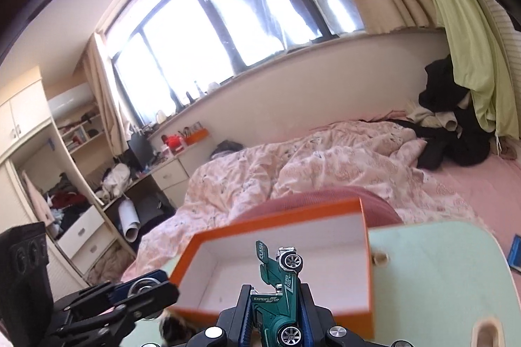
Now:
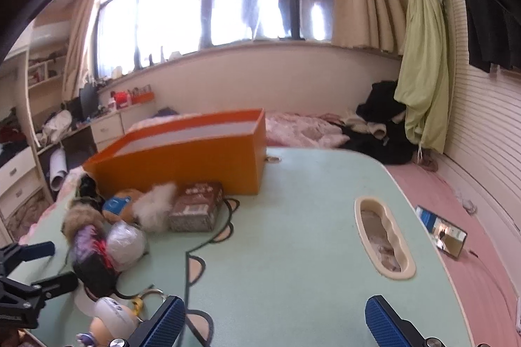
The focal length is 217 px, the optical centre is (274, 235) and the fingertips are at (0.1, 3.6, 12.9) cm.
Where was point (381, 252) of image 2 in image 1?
out of view
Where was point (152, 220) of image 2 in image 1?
out of view
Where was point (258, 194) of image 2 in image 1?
[373, 332]
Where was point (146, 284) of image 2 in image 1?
out of view
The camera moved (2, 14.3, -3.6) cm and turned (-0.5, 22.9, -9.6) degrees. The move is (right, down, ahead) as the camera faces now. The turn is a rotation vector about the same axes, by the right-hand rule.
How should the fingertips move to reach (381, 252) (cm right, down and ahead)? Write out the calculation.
In image 1: out of view, so can't triangulate
Estimated depth: about 17.8 cm
Right of the camera: about 9.6 cm
Down from the camera: about 1.6 cm
From the fingertips = (right, down, depth) - fingertips = (9.6, 1.6, 17.8) - (0.1, 3.6, 12.9) = (9.5, -2.0, 4.9) cm
Between the fingers? no
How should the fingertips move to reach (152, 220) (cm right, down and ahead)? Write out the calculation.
In image 1: out of view, so can't triangulate
Estimated depth: about 16.8 cm
Right of the camera: about -10.8 cm
Down from the camera: about -1.3 cm
From the fingertips = (right, down, depth) - fingertips = (-10.8, -1.3, 16.8) - (0.1, 3.6, 12.9) = (-10.9, -4.9, 3.9) cm
Between the fingers? no
